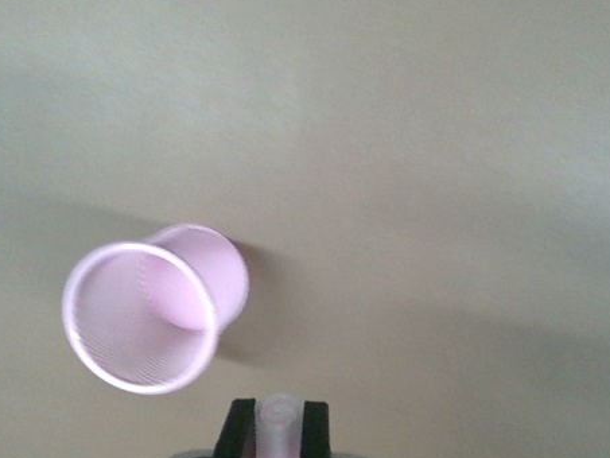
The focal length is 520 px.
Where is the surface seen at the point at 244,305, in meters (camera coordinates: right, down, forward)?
(-0.045, 0.056, 0.383)

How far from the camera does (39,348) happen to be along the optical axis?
16.19 inches

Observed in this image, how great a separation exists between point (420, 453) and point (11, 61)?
0.414 m

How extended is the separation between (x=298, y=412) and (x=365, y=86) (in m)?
0.252

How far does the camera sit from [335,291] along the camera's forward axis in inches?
14.70

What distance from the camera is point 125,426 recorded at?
0.414 metres

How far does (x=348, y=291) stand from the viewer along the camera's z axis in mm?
372

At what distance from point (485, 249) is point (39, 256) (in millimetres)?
329

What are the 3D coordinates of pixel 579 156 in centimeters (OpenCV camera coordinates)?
(17.9, -4.7, 33.9)

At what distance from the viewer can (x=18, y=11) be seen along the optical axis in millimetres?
369

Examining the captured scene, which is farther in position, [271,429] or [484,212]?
[484,212]

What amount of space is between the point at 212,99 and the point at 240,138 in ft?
0.107

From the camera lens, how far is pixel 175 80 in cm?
36.3

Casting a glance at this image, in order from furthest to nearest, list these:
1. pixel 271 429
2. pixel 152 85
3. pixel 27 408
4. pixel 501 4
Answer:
pixel 27 408, pixel 152 85, pixel 501 4, pixel 271 429

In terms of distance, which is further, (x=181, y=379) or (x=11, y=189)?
(x=11, y=189)

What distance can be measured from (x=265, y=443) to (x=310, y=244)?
0.754 ft

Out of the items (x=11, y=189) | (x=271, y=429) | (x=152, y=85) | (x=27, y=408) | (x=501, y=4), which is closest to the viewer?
(x=271, y=429)

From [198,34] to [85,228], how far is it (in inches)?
6.40

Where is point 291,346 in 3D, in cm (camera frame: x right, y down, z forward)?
(-1.0, 8.8, 38.4)

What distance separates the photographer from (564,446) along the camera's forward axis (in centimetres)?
37.1

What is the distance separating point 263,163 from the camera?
1.197ft

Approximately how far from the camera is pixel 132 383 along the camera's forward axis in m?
0.299

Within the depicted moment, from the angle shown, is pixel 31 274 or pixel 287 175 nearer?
pixel 287 175
